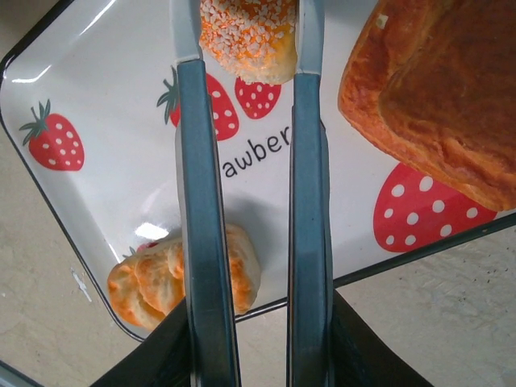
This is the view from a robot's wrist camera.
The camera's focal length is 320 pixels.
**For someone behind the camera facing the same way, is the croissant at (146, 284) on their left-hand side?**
yes

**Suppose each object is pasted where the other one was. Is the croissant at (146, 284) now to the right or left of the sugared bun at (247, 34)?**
right

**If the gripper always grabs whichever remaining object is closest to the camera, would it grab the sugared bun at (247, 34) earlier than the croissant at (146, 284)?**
yes

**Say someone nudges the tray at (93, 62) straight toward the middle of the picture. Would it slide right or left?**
right

